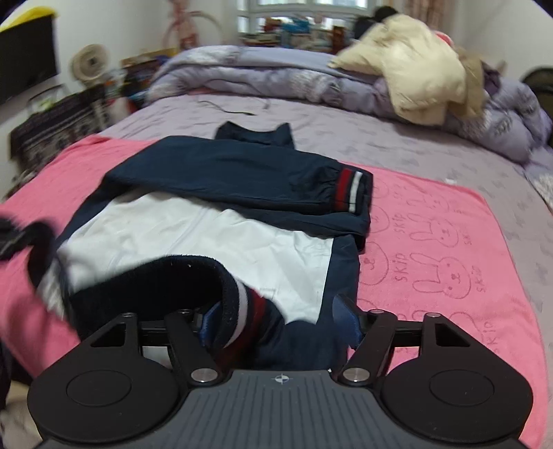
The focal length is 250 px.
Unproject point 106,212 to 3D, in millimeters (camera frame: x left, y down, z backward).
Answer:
(293, -41, -366)

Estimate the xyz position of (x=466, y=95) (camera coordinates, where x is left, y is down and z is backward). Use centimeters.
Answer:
(-61.5, -46.7, -59.8)

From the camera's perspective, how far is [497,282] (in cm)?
28.2

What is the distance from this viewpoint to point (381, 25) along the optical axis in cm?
82.8

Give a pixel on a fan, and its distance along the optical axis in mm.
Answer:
[90, 64], 1004 mm

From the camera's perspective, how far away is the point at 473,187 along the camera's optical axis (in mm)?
496

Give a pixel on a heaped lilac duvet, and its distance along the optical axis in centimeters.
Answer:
(242,76), 89.6 centimeters

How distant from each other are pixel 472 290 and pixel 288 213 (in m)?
0.28

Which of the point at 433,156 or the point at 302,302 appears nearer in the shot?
the point at 302,302

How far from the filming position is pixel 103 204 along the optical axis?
1.276 feet

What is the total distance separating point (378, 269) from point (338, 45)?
240.3 centimetres

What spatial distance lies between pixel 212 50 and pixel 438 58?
90.3 centimetres

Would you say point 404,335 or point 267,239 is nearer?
point 404,335

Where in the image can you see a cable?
[227, 111]

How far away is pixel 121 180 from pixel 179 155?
0.393ft

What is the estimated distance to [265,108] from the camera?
0.82m

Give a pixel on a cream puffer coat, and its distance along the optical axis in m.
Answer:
[408,79], 0.615 m

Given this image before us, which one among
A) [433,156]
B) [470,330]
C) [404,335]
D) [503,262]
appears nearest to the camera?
[404,335]

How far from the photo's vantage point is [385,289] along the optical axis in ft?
0.93

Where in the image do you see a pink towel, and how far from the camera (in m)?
(432, 242), 0.349 m

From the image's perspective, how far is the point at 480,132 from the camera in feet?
2.19

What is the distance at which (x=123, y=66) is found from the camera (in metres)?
1.55
